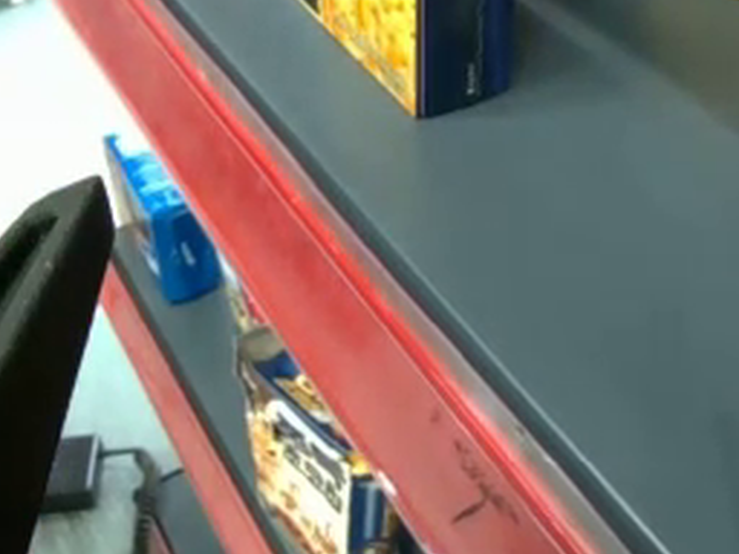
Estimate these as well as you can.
Depth-wise, how much farther is the point at (x=356, y=160) than the point at (x=590, y=318)? 51 millimeters
How far into the scene is the point at (x=431, y=18), counting from the camera? 274 millimeters
Estimate the camera's range to the point at (x=24, y=243). 105 millimeters
Work out how far the point at (x=616, y=188) is from the camera's viewpoint. 265 millimeters
Give the depth of the point at (x=564, y=183) relative to the camera. 268 millimeters
